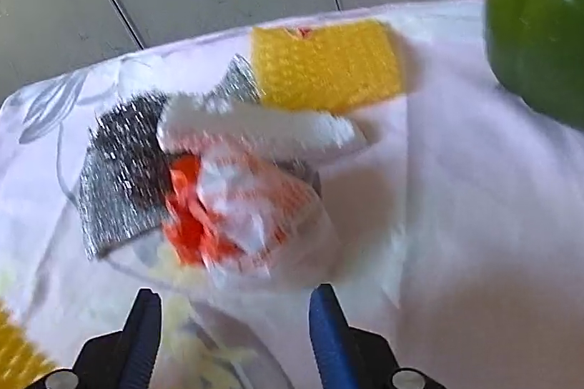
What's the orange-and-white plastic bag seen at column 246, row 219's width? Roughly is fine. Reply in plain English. The orange-and-white plastic bag seen at column 246, row 219: about 52 mm.
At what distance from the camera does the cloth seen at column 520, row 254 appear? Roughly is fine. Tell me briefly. Roughly 150 mm.
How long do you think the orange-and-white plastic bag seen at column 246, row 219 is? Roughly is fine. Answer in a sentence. I'd say 73 mm.
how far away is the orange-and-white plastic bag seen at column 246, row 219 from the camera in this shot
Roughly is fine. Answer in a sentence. It's about 160 mm away.
